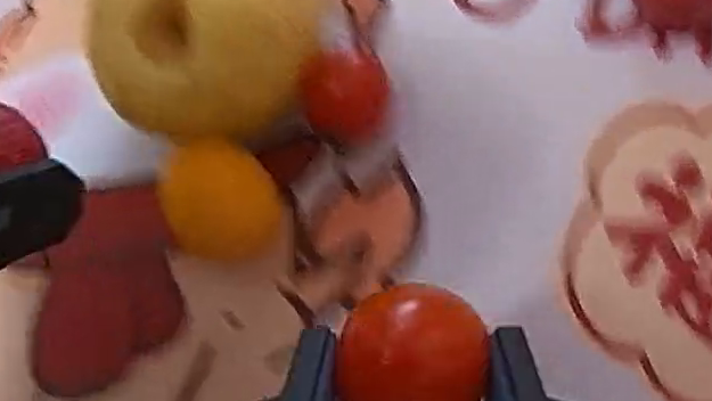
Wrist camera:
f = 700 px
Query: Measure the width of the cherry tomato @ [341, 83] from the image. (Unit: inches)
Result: 1.0 in.
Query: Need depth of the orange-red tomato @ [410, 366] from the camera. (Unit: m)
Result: 0.110 m.
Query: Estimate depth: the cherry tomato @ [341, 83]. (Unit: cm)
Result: 19.6 cm.
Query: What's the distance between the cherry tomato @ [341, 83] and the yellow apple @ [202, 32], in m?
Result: 0.042 m.
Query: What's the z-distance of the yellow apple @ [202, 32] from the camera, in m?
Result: 0.178 m.
